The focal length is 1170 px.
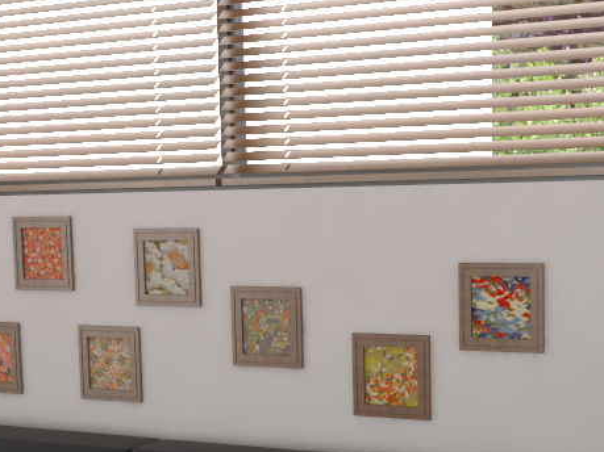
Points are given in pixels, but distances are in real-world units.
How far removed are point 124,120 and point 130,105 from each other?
0.21ft

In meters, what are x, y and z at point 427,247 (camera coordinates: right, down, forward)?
(0.29, 0.05, 2.69)

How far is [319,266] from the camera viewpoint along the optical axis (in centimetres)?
282

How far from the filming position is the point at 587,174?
276 cm

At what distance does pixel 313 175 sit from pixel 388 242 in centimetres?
51

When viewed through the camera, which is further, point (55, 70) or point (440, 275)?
point (55, 70)

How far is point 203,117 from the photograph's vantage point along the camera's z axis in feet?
10.9

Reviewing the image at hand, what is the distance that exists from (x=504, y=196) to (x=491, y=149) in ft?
1.06

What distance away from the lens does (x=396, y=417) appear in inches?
107

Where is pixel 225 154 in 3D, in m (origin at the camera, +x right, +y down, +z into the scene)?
(-0.21, -0.20, 3.32)

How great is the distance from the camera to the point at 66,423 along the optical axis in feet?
10.6

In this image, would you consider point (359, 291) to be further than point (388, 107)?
No

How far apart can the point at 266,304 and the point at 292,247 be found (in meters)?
0.16

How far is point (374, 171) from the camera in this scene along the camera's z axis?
3089mm

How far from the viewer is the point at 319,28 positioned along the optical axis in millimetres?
3143

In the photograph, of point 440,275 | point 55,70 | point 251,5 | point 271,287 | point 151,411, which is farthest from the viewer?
point 55,70

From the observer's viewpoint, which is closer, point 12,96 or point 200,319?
point 200,319

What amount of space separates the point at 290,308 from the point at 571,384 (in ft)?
2.37

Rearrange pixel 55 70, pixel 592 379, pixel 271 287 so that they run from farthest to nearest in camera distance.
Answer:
pixel 55 70
pixel 271 287
pixel 592 379

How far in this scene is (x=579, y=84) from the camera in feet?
9.11

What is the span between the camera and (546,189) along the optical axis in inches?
100

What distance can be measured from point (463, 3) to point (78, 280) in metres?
1.25

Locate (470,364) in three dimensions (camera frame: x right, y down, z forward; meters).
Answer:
(0.39, 0.32, 2.64)
